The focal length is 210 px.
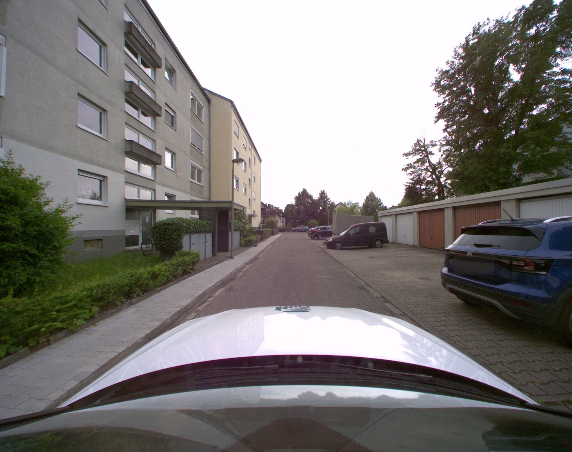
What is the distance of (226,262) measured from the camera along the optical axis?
863 centimetres

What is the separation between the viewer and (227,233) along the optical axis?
1184 centimetres

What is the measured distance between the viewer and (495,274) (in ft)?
9.66

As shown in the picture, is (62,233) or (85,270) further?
(85,270)

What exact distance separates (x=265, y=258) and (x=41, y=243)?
7552mm

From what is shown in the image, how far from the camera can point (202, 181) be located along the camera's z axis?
18.7m

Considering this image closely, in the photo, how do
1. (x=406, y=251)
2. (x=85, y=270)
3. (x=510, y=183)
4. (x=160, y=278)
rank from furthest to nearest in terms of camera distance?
1. (x=510, y=183)
2. (x=406, y=251)
3. (x=85, y=270)
4. (x=160, y=278)

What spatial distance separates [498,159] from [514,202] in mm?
17539

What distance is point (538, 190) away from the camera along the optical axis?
6.87 m

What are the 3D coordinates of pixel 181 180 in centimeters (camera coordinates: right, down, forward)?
(-763, -306, 1508)

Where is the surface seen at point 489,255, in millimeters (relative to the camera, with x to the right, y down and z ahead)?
(2832, 427, 3032)

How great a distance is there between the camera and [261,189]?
1497 inches

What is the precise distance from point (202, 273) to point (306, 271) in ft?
10.8

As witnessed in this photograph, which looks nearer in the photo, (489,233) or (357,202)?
(489,233)

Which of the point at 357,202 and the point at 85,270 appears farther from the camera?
the point at 357,202

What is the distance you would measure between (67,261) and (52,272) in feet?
2.03

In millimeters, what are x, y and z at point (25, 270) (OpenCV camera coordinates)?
(-4199, 719, 3398)

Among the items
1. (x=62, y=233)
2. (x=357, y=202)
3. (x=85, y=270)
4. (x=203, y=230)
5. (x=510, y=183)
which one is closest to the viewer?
(x=62, y=233)

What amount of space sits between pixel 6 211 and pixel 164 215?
35.2 feet

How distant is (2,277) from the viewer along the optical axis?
3.18m

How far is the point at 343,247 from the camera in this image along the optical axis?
15.8 meters

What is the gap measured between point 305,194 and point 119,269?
167 feet

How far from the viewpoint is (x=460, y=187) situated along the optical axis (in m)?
21.5
